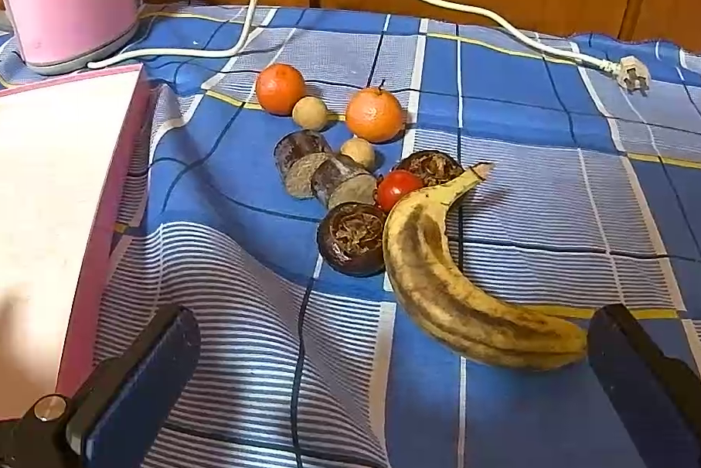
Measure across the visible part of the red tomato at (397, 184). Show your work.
True span: about 2.5 cm
Endpoints: (375, 200), (413, 174)
Span in the image = sqrt((413 - 375)^2 + (200 - 174)^2) = 46 px
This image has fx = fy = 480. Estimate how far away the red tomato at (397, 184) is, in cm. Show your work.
Depth = focal length * true span / span in the image = 480 * 2.5 / 46 = 26.1 cm
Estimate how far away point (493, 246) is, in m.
0.270
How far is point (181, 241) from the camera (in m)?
0.216
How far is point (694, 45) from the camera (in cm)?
51.7
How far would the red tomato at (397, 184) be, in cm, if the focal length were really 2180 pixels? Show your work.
Depth = focal length * true span / span in the image = 2180 * 2.5 / 46 = 118.5 cm
